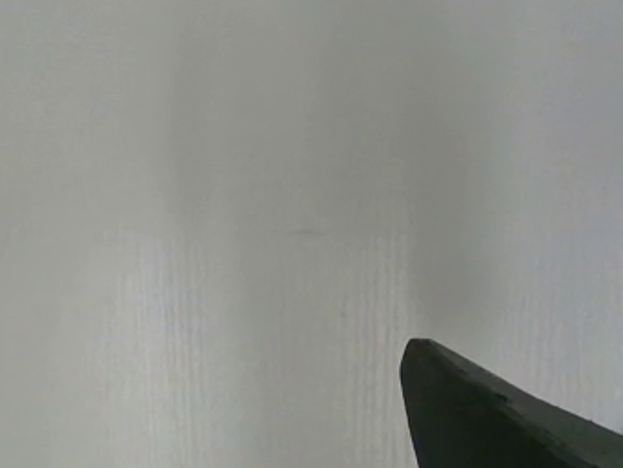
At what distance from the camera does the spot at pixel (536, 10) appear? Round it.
Approx. 33 cm
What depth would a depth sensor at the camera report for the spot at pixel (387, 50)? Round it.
Approx. 35 cm
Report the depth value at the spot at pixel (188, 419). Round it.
Approx. 38 cm
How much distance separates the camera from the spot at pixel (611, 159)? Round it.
Approx. 32 cm
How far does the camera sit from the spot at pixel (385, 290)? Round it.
Approx. 35 cm
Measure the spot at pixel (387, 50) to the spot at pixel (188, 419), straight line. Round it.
Approx. 22 cm
